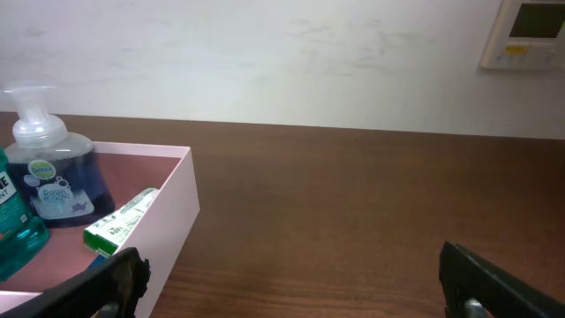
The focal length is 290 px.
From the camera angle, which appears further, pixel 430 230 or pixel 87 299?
pixel 430 230

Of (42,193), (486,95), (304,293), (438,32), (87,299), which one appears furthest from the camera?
(486,95)

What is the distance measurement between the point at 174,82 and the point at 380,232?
1.623 ft

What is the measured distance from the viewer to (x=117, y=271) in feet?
0.262

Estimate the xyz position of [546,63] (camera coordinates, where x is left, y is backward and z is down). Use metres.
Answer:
(-0.484, -0.516, -0.172)

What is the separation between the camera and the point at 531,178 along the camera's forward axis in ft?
1.529

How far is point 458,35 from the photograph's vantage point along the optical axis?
0.517 m

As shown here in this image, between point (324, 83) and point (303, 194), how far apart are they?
0.270 metres

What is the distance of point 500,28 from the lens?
0.491 metres

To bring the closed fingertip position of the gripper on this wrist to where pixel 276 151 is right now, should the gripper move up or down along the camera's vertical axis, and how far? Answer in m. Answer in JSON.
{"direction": "up", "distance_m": 0.047}

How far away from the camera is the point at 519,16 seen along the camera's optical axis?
0.479 metres

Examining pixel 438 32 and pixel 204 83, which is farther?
pixel 204 83

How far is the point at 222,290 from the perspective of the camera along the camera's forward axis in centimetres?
27.6

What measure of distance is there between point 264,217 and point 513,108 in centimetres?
56.3

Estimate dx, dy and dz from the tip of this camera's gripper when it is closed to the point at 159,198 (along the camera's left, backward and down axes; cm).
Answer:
(10.5, -15.5, 0.0)

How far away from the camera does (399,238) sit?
0.342 m

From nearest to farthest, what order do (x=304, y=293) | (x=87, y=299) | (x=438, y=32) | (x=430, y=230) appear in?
(x=87, y=299) < (x=304, y=293) < (x=430, y=230) < (x=438, y=32)

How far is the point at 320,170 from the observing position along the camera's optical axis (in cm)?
47.0

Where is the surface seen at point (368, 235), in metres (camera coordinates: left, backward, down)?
(-0.107, -0.345, 0.093)

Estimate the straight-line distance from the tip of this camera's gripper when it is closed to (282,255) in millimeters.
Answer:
232

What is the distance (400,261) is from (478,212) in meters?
0.163

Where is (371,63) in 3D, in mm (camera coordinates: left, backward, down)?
(-177, -553, -184)

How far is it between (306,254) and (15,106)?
329 mm

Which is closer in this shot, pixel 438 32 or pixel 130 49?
pixel 438 32

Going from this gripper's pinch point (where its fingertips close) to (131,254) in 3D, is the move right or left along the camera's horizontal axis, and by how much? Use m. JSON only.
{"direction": "left", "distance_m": 0.045}

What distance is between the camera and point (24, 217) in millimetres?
287

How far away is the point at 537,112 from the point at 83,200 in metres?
0.799
